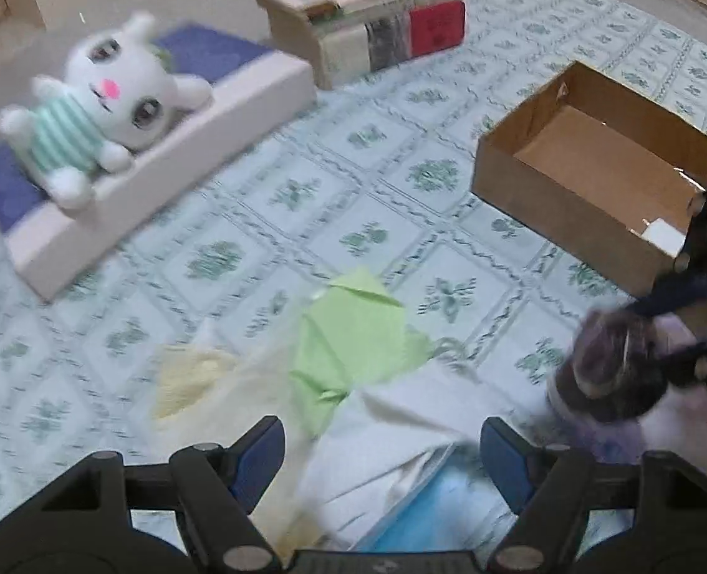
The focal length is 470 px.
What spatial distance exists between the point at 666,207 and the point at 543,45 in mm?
337

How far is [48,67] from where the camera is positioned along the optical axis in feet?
2.233

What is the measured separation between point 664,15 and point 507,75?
24.30 inches

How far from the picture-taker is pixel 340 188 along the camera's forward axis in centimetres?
42.2

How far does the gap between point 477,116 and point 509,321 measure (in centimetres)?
25.6

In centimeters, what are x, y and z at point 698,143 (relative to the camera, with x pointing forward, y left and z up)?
(38.0, -36.5, 16.2)

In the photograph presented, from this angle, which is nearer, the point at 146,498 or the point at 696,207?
the point at 146,498

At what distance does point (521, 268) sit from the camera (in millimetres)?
364

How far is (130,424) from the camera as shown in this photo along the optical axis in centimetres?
30.8

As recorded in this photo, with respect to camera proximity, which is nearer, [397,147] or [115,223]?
[115,223]

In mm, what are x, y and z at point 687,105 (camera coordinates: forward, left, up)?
(518, -485, 280)

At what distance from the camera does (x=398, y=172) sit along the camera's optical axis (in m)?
0.430

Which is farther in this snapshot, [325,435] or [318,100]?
[318,100]

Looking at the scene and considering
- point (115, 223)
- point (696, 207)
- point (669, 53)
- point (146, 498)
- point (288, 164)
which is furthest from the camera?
point (669, 53)

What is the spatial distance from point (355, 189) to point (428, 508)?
0.281 meters

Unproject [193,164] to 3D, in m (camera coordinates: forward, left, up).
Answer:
(0.422, 0.155, 0.120)

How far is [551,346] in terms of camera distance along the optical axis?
324 millimetres

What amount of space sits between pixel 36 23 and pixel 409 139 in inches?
44.69

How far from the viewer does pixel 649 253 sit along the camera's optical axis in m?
0.298

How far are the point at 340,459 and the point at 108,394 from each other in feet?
0.673

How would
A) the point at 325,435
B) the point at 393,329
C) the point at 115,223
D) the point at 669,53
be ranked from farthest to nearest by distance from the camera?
1. the point at 669,53
2. the point at 115,223
3. the point at 393,329
4. the point at 325,435

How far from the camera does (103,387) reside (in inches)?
12.84

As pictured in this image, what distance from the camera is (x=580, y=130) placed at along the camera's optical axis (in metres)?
0.456
